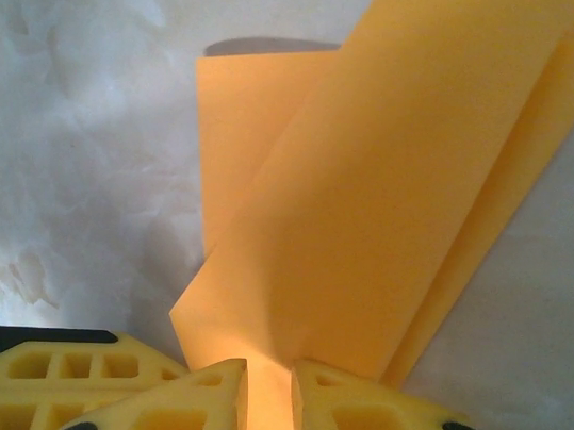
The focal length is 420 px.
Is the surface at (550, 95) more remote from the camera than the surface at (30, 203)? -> No.
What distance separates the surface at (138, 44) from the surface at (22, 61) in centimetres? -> 7 centimeters.
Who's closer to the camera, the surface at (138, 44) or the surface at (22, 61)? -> The surface at (138, 44).
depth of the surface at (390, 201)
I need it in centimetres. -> 8 centimeters.
